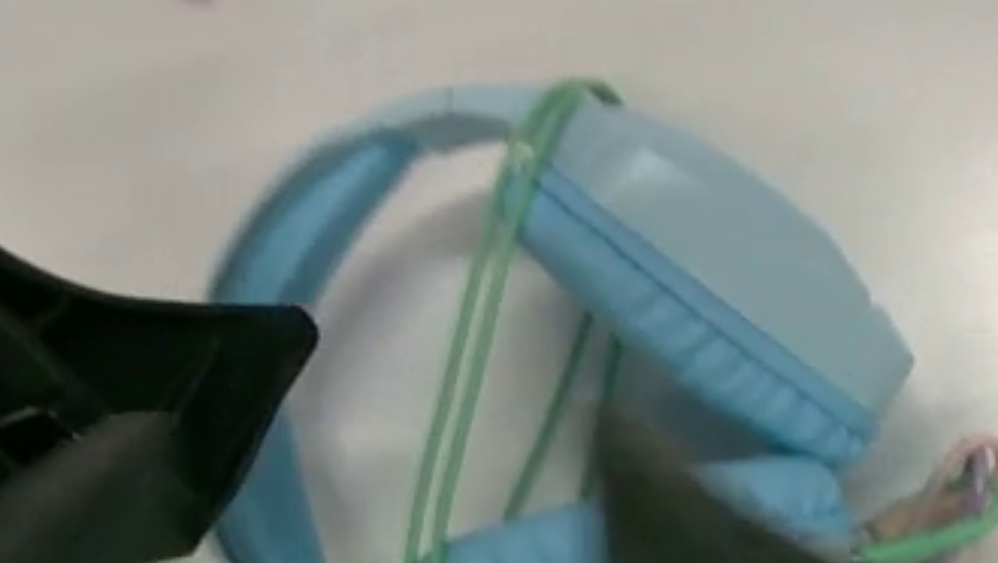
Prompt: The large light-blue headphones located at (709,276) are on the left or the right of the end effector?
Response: Right.

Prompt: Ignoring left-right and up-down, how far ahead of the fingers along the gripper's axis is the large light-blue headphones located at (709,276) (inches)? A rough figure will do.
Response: About 4 inches.

